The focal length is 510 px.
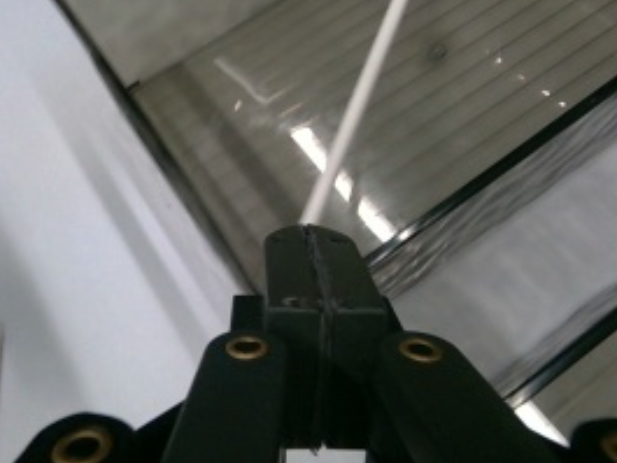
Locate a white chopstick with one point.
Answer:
[359,98]

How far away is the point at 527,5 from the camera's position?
9.42 inches

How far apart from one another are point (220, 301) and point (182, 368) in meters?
0.03

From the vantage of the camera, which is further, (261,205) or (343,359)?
(261,205)

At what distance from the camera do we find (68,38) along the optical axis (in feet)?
0.82

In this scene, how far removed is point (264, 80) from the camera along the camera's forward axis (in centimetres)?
23.1

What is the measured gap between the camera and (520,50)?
0.23 metres

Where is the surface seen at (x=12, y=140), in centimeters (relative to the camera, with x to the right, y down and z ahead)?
(-14.1, -4.3, 22.6)

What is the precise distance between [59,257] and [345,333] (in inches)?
6.59

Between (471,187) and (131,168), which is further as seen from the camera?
(131,168)

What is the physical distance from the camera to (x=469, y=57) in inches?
9.05

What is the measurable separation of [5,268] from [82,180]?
50 mm

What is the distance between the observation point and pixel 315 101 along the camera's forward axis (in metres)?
0.23

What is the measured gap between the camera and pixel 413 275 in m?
0.17

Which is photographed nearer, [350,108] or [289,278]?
[289,278]

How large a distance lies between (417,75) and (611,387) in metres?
0.14

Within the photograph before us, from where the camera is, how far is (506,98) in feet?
0.72

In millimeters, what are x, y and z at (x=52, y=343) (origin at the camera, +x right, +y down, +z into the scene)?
(-100, 44, 188)
